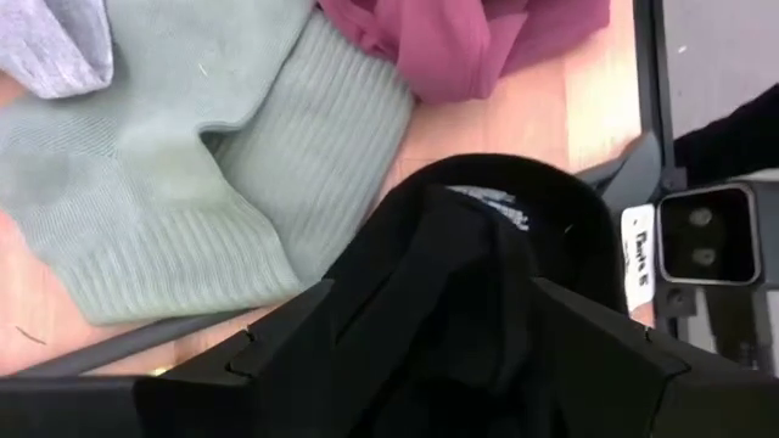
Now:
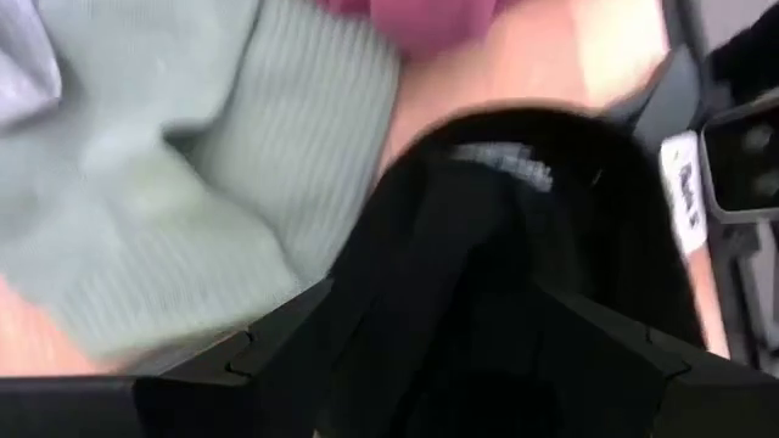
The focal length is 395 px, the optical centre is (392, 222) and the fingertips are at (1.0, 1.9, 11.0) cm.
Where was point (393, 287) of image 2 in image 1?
[380, 295]
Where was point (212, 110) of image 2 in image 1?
[243, 116]
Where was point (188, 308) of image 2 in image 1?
[191, 288]
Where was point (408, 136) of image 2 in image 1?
[410, 167]
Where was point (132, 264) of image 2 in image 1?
[145, 243]
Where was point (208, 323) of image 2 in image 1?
[208, 303]
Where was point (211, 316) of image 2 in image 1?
[211, 298]
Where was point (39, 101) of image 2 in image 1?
[91, 85]
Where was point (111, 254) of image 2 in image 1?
[128, 232]
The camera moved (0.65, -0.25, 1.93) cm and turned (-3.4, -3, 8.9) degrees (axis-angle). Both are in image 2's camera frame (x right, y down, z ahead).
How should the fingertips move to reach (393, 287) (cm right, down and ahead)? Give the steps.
In image 1: (380, 295)
Lens distortion: small
Without the rotation = (380, 295) rotated by (3.4, 3, -8.9) degrees = (410, 270)
Shift in x = 410 - 393 = 17 px
Pixels from centre = 410 - 392 = 18 px
Depth = (focal length * move right - pixels from centre * move ahead) / shift = (395 * 0.65 - 18 * 1.93) / 17 = (256.75 - 34.74) / 17 = 222.01 / 17 = 13.1 cm
Right of the camera = (x - centre x) * depth / focal length = (393 - 392) * 13.1 / 395 = 0.0 cm
Down from the camera = (y - centre y) * depth / focal length = (287 - 222) * 13.1 / 395 = 2.2 cm
Offset = (right, down, depth) - fingertips = (0.0, 2.2, 13.1) - (1.0, 1.9, 11.0) = (-1.0, 0.3, 2.1) cm
Is that point where the fingertips would close? no
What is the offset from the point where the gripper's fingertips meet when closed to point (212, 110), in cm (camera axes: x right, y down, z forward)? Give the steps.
In image 1: (243, 116)
Lens distortion: small
Without the rotation = (243, 116) rotated by (3.4, 3, -8.9) degrees = (248, 116)
Shift in x = 248 - 212 = 36 px
Pixels from centre = 248 - 392 = -144 px
Depth = (focal length * move right - pixels from centre * move ahead) / shift = (395 * 0.65 - (-144) * 1.93) / 36 = (256.75 - (-277.92)) / 36 = 534.67 / 36 = 14.9 cm
Right of the camera = (x - centre x) * depth / focal length = (212 - 392) * 14.9 / 395 = -6.8 cm
Down from the camera = (y - centre y) * depth / focal length = (110 - 222) * 14.9 / 395 = -4.2 cm
Offset = (right, down, depth) - fingertips = (-6.8, -4.2, 14.9) - (1.0, 1.9, 11.0) = (-7.8, -6.1, 3.9) cm
Is that point where the fingertips would close? no
